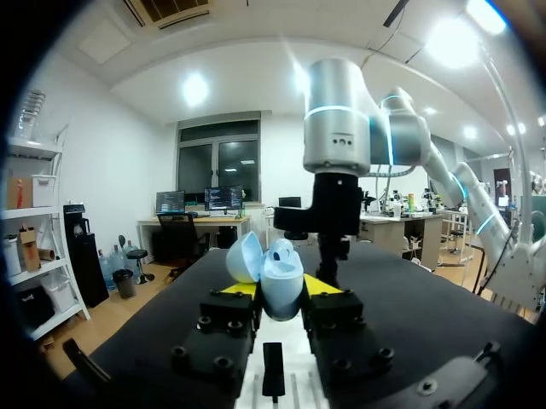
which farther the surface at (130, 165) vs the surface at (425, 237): surface at (130, 165)
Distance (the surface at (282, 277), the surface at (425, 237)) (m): 2.1
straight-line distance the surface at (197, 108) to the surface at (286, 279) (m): 3.0
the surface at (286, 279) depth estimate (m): 0.1
